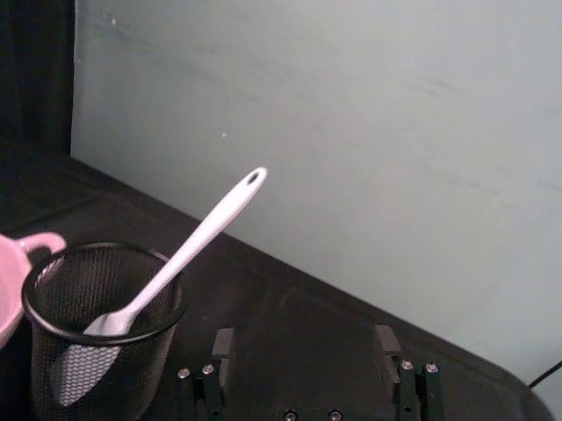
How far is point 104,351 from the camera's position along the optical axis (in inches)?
7.05

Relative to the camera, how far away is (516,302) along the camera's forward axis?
2.312 ft

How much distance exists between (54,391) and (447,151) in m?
0.671

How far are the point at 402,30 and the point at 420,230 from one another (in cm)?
38.3

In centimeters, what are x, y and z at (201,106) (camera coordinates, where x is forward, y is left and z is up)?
(76.7, 17.5, 23.3)

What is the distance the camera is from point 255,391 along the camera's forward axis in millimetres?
314

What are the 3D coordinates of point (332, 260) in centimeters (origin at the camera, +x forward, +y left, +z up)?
(79.8, -12.0, -11.2)

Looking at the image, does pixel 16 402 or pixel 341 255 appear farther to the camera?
pixel 341 255

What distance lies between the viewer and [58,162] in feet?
1.627

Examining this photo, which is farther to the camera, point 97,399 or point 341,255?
point 341,255

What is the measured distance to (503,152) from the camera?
0.621 meters

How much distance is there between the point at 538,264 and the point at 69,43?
3.617 feet

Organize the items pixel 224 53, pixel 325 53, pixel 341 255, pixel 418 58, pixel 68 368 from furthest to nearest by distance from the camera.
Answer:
pixel 341 255 → pixel 224 53 → pixel 325 53 → pixel 418 58 → pixel 68 368

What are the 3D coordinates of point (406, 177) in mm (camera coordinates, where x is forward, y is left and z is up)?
(688, -250, 67)

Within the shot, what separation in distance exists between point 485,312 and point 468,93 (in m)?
0.457

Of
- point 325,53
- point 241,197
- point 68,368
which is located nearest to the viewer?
point 68,368

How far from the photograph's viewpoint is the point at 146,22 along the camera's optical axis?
74.5 cm

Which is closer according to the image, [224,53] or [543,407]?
[543,407]

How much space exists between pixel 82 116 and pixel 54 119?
0.064m

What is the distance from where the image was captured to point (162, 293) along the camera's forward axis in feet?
0.819

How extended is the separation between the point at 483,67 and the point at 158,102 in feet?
2.179

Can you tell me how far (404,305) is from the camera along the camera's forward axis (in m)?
0.785

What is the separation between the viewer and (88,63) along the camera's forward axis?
82.5 centimetres
